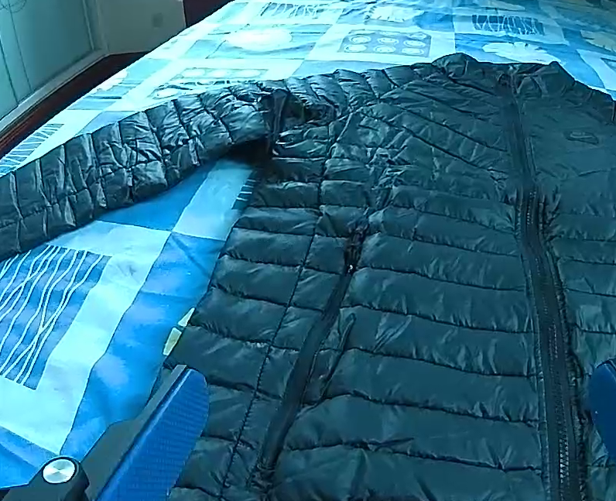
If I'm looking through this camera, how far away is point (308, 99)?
The camera is 53.0 cm from point (308, 99).

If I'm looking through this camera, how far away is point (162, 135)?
The camera is 52.3 cm from point (162, 135).

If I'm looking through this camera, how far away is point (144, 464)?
The camera is 8.4 cm from point (144, 464).

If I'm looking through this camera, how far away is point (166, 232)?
The camera is 42.1 cm from point (166, 232).

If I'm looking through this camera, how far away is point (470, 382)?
The camera is 27.0 cm from point (470, 382).

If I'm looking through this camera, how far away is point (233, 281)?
The camera is 35.1 cm from point (233, 281).

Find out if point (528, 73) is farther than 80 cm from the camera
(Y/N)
N

